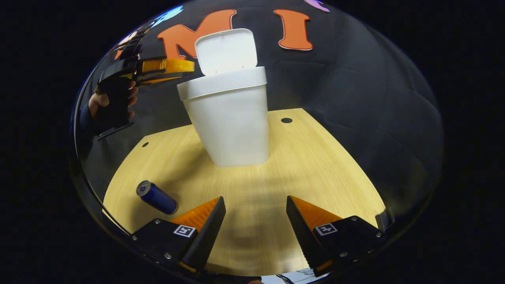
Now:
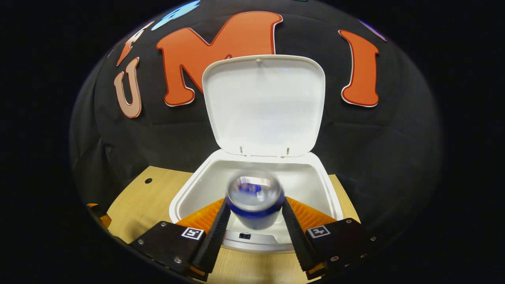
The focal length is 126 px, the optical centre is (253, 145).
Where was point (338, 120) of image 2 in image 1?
[284, 61]
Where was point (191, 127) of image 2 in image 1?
hidden
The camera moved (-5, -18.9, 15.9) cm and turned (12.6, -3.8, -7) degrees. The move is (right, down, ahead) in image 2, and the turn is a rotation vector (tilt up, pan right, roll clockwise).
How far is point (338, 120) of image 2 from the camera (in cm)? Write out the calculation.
In image 1: (284, 61)
Lens distortion: too large to triangulate
Estimated depth ≈ 29.9 cm
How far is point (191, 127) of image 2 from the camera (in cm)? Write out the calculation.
In image 1: hidden, so can't triangulate
Estimated depth ≈ 34.8 cm
